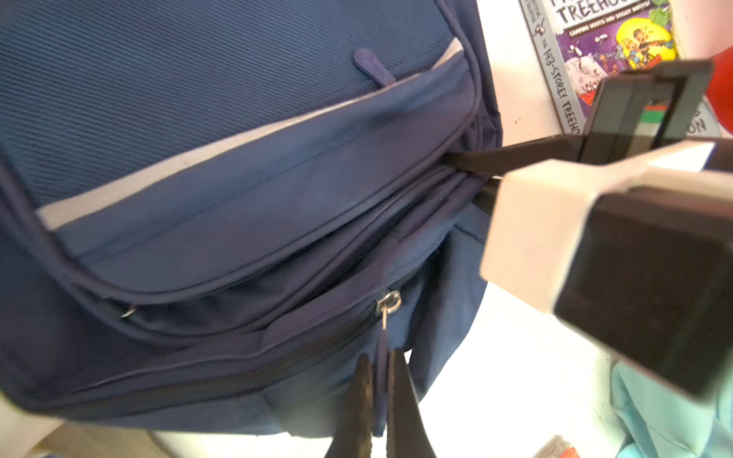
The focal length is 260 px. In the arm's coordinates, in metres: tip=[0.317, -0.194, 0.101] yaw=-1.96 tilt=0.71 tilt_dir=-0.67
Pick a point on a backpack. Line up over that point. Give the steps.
Backpack: pixel (233, 196)
Spot straight below the gripper: (367, 370)
Offset right in the image ≈ -0.057 m
Offset up in the image ≈ 0.065 m
Image right, in the arm's axes = (cos(yaw), sin(yaw)) = (cos(-1.96), sin(-1.96)) = (-0.379, -0.925)
Image up, in the arm's axes = (-sin(yaw), cos(yaw)) = (0.925, -0.379)
Move = offset right × image right + offset up × image up = -0.057 × (-0.379, -0.925) + 0.065 × (0.925, -0.379) = (0.082, 0.028) m
Target = tip + move = (0.317, -0.194) + (0.082, 0.028) = (0.399, -0.166) m
Distance to move = √(0.082² + 0.028²) = 0.087 m
Lined up already (within 0.02 m)? 0.087 ≥ 0.02, so no
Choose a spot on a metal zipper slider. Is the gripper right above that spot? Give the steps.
Metal zipper slider: pixel (393, 301)
Spot straight below the gripper: (367, 370)
Offset right in the image ≈ 0.020 m
Offset up in the image ≈ 0.021 m
Image right, in the arm's axes = (cos(yaw), sin(yaw)) = (cos(-1.96), sin(-1.96)) = (-0.379, -0.925)
Image up, in the arm's axes = (-sin(yaw), cos(yaw)) = (0.925, -0.379)
Move = offset right × image right + offset up × image up = 0.020 × (-0.379, -0.925) + 0.021 × (0.925, -0.379) = (0.012, -0.026) m
Target = tip + move = (0.317, -0.194) + (0.012, -0.026) = (0.329, -0.220) m
Distance to move = √(0.012² + (-0.026)²) = 0.029 m
Lined up (within 0.02 m)? 0.029 ≥ 0.02, so no
